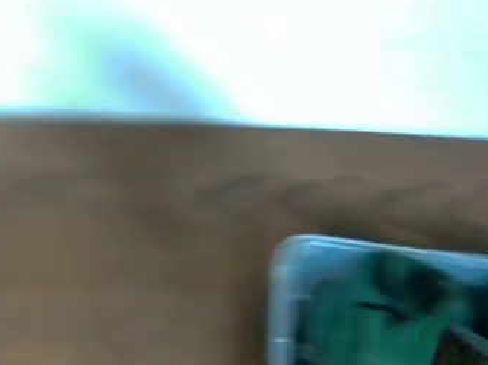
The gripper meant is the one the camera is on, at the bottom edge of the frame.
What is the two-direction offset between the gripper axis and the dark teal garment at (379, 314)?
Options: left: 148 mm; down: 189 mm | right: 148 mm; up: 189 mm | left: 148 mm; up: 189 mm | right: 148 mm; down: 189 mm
right: 148 mm; down: 189 mm
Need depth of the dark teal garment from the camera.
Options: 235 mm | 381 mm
381 mm
